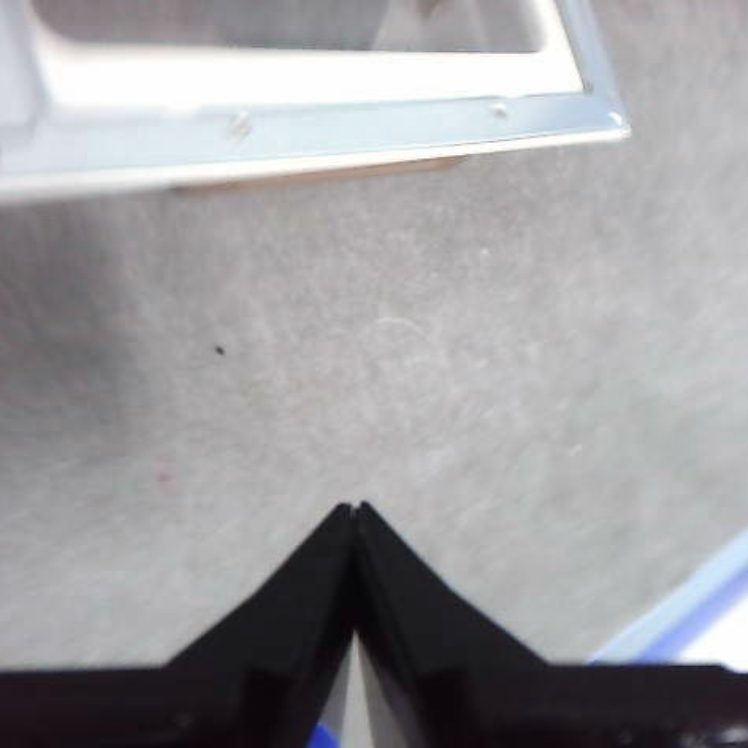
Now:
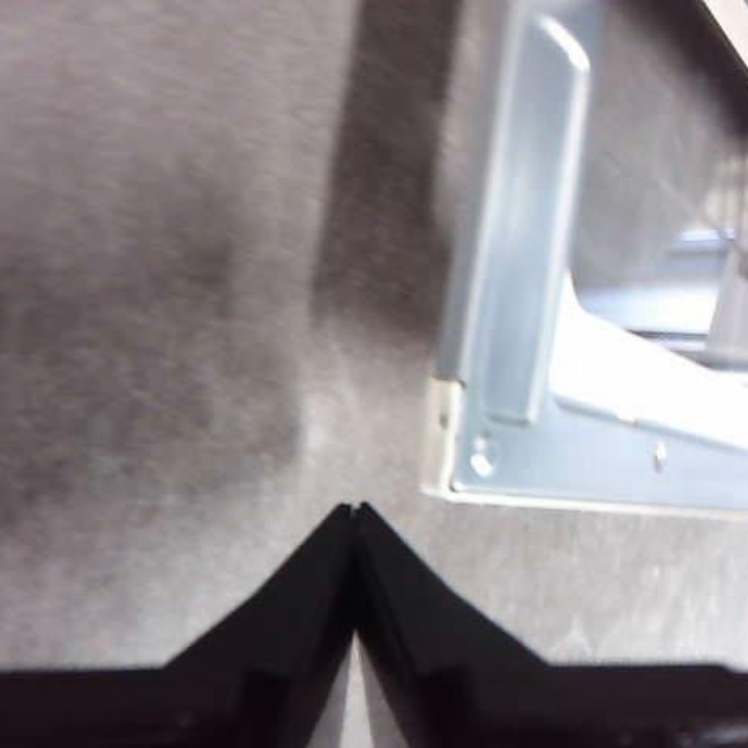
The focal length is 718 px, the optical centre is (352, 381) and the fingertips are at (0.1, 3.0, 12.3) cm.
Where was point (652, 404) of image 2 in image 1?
[220, 92]
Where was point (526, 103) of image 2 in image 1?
out of view
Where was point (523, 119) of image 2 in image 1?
out of view
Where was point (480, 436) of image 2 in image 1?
out of view
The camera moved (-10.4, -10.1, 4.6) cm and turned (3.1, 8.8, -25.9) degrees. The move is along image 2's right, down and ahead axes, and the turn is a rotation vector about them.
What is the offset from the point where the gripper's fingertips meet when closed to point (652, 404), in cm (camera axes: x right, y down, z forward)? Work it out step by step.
Match in image 1: (220, 92)
Lens distortion: small
Without the rotation = (220, 92) rotated by (-3.1, -8.8, 25.9) degrees = (244, 75)
Parallax in x = 244 - 652 = -408 px
Pixels from centre = 244 - 352 = -108 px
Depth = (focal length × move right - pixels from centre × move ahead) / parallax = (718 × (-10.4) - (-108) × 4.6) / (-408) = (-7467.2 - (-496.8)) / (-408) = -6970.4 / (-408) = 17.1 cm
Right of the camera = (x - centre x) × depth / focal length = (652 - 352) × 17.1 / 718 = 7.1 cm
Down from the camera = (y - centre y) × depth / focal length = (404 - 381) × 17.1 / 718 = 0.5 cm
From the fingertips = (right, down, depth) - fingertips = (7.1, 0.5, 17.1) - (0.1, 3.0, 12.3) = (7.0, -2.5, 4.8) cm
Between the fingers? no
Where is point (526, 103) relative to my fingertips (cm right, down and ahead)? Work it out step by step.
Match in image 1: out of view, so can't triangulate
Estimated depth ≈ 12.6 cm
Right of the camera = (x - centre x) × depth / focal length = (526 - 352) × 12.6 / 718 = 3.1 cm
Down from the camera = (y - centre y) × depth / focal length = (103 - 381) × 12.6 / 718 = -4.9 cm
From the fingertips = (right, down, depth) - fingertips = (3.1, -4.9, 12.6) - (0.1, 3.0, 12.3) = (3.0, -7.9, 0.3) cm
Between the fingers? no
